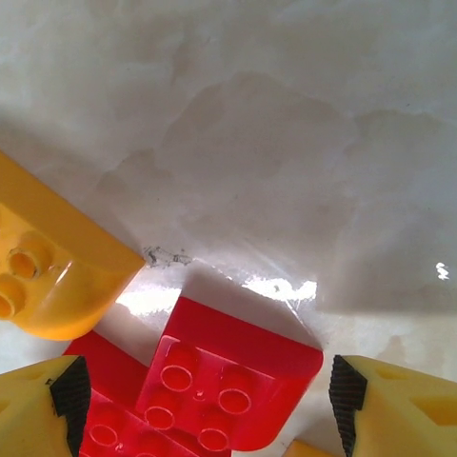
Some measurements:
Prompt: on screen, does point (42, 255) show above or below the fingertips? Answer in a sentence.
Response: In the photo, point (42, 255) is above the fingertips.

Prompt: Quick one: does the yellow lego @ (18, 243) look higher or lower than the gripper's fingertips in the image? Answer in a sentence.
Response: In the image, the yellow lego @ (18, 243) appears higher than the gripper's fingertips.

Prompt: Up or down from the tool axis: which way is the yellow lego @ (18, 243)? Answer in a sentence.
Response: In the gripper frame, the vertical direction toward the yellow lego @ (18, 243) is up.

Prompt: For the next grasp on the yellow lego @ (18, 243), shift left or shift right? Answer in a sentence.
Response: The yellow lego @ (18, 243) is positioned to the gripper's left.

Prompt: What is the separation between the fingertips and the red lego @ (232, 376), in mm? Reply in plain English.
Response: Straight-line range from the fingertips to the red lego @ (232, 376): 9 mm.

